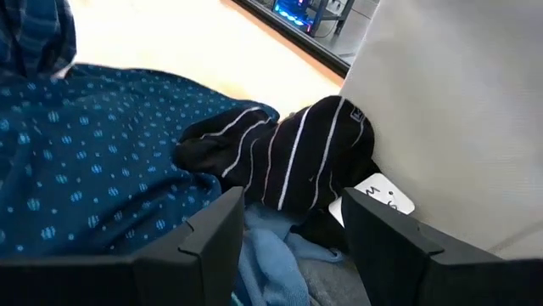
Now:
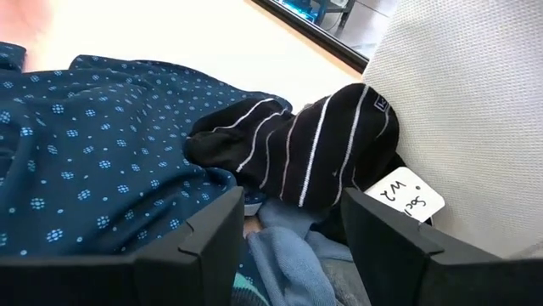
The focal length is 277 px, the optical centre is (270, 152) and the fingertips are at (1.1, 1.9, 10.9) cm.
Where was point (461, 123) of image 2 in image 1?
[432, 134]
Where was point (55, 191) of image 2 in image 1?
[50, 193]
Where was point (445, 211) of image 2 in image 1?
[414, 214]
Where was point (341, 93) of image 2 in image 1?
[319, 105]
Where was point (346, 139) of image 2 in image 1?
[323, 148]
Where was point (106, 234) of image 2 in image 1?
[96, 233]
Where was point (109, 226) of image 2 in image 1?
[98, 225]
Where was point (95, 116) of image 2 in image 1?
[88, 124]
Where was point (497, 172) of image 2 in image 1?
[462, 179]
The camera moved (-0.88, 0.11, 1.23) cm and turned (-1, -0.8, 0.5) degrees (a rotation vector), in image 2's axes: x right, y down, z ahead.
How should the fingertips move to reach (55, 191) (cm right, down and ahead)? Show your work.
Same point in image 1: (50, 193)
Lens distortion: small
Without the rotation = (50, 193) rotated by (1, 0.8, -0.5) degrees = (57, 190)
Shift in x = 57 − 55 = 2 px, too small to triangulate
Depth by eye ≈ 11.1 cm
Right of the camera = (x − centre x) × depth / focal length = (55 − 270) × 11.1 / 277 = -8.6 cm
Down from the camera = (y − centre y) × depth / focal length = (191 − 152) × 11.1 / 277 = 1.6 cm
Offset = (right, down, depth) − fingertips = (-8.6, 1.6, 11.1) − (1.1, 1.9, 10.9) = (-9.7, -0.3, 0.2) cm
Is that point where the fingertips would close? no
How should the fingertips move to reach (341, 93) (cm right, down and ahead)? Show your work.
Same point in image 1: (319, 105)
Lens distortion: small
Without the rotation = (319, 105) rotated by (1, 0.8, -0.5) degrees = (323, 99)
Shift in x = 323 − 341 = -18 px
Pixels from centre = 323 − 270 = 53 px
Depth = (focal length × move right − pixels from centre × move ahead) / shift = (277 × (-0.88) − 53 × 1.23) / (-18) = (-243.76 − 65.19) / (-18) = -308.95 / (-18) = 17.2 cm
Right of the camera = (x − centre x) × depth / focal length = (341 − 270) × 17.2 / 277 = 4.4 cm
Down from the camera = (y − centre y) × depth / focal length = (93 − 152) × 17.2 / 277 = -3.7 cm
Offset = (right, down, depth) − fingertips = (4.4, -3.7, 17.2) − (1.1, 1.9, 10.9) = (3.3, -5.6, 6.3) cm
Is that point where the fingertips would close? no
